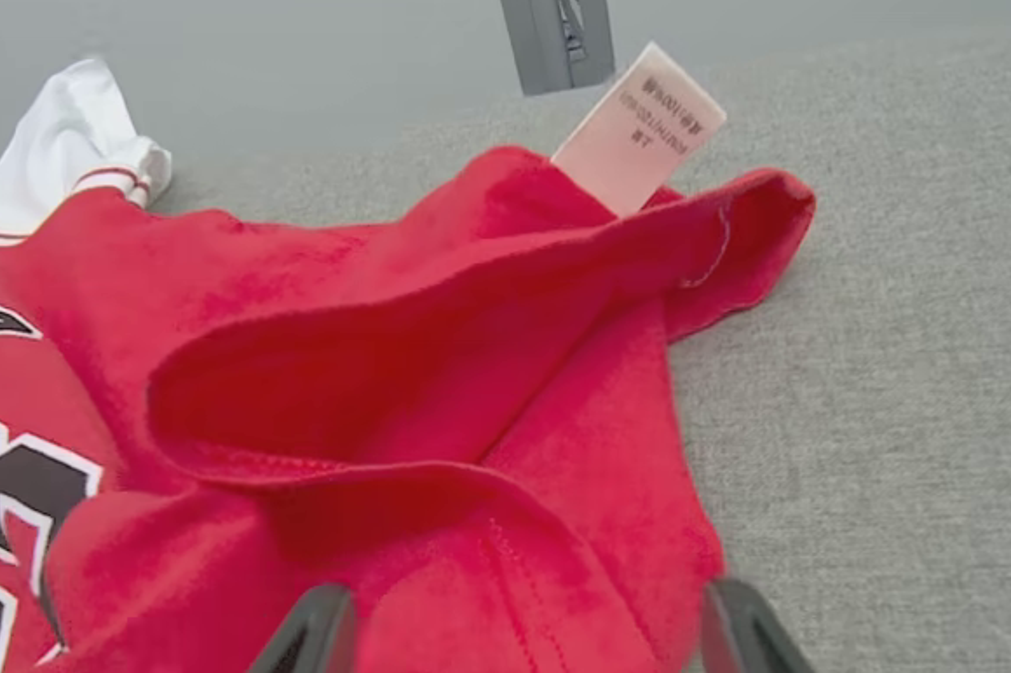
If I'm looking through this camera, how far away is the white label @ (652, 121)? 18.0 centimetres
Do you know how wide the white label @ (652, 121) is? 2.1 centimetres
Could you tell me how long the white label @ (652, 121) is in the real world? 3.0 centimetres
